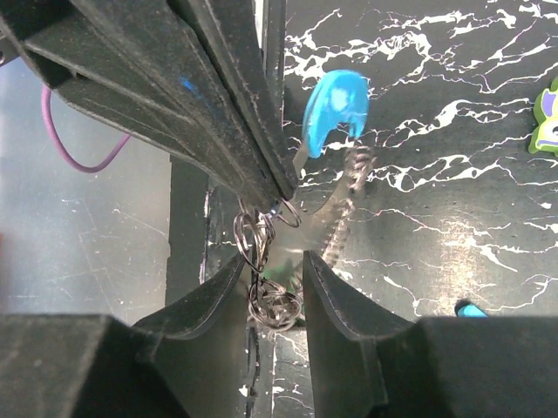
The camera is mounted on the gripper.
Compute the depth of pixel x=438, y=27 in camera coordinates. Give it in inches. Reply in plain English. From the viewpoint of this photo, pixel x=438, y=27 is 13.7 in away.
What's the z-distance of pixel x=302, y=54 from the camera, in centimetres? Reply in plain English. From the viewpoint of this photo, pixel x=302, y=54 is 39.6 cm away.
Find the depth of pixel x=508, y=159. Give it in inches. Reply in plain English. Measured from the camera, pixel x=508, y=159 is 12.6 in away.
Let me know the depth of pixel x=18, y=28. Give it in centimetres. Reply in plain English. The estimated depth of pixel x=18, y=28 from the camera is 8.3 cm.
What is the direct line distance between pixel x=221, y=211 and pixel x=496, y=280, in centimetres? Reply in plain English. The direct distance between pixel x=221, y=211 and pixel x=496, y=280 works out to 30.0 cm.
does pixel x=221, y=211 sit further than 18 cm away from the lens yes
